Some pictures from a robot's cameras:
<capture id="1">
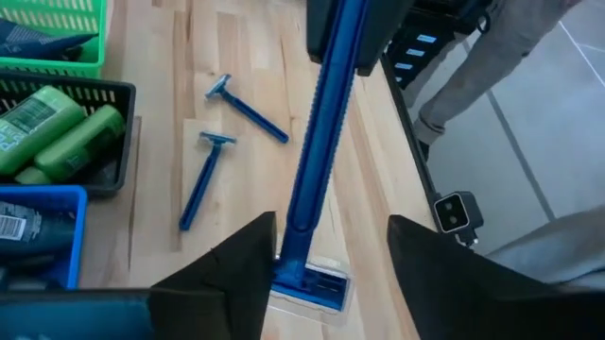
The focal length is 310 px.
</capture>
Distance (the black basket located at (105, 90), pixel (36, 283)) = 6.9 inches
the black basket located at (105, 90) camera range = 11.5 inches
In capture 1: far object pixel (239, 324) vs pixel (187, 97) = pixel (187, 97)
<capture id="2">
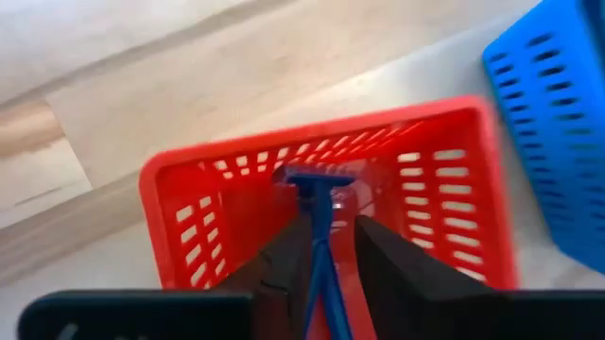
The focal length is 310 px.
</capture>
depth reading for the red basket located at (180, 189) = 4.1 inches
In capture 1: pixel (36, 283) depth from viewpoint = 8.5 inches
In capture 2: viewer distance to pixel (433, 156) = 5.0 inches
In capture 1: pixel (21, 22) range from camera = 13.1 inches
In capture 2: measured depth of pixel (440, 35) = 6.5 inches
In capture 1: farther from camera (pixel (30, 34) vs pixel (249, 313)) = pixel (30, 34)
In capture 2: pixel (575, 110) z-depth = 5.0 inches
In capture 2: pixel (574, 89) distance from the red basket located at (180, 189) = 6.2 inches
